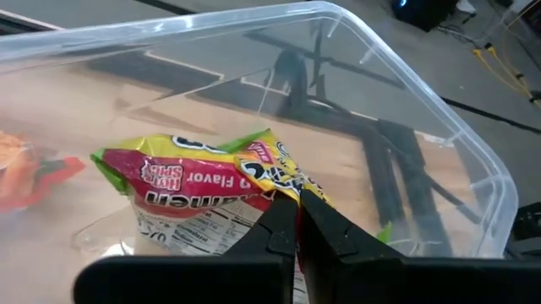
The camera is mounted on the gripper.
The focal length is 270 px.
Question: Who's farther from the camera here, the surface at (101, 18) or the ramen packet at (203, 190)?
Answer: the surface at (101, 18)

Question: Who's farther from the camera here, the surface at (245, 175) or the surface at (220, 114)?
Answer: the surface at (220, 114)

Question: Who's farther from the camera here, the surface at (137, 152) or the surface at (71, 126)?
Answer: the surface at (71, 126)

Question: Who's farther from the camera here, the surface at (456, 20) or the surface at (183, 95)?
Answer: the surface at (456, 20)

